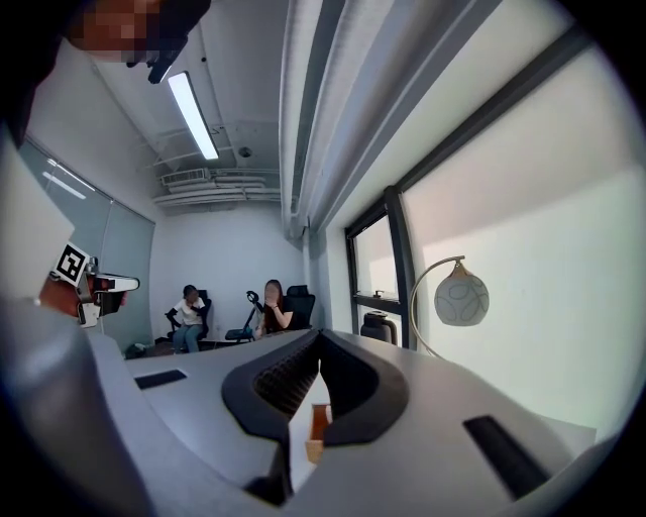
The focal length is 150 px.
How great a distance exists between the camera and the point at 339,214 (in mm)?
1498

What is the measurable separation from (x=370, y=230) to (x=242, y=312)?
98.18 inches

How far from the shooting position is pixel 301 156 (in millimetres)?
2346

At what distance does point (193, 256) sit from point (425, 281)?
3.452m

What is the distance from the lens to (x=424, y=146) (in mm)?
629

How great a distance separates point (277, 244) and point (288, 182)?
1723 mm

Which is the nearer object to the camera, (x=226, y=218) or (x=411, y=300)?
(x=411, y=300)

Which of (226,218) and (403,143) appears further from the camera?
(226,218)

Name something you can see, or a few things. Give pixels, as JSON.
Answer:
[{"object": "holder", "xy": [318, 419]}]

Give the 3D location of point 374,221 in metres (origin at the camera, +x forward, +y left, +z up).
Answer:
(1.320, -0.482, 0.326)

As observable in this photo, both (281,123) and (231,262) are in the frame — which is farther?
(231,262)

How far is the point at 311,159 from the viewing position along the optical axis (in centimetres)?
98.1

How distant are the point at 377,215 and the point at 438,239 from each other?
0.596 m

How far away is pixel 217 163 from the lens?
219.6 centimetres

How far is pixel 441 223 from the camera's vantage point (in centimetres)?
73.3

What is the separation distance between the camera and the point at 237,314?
244.8 cm

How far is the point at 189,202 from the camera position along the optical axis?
2.207 m

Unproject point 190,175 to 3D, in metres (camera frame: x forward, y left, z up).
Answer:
(1.954, 2.266, 1.423)
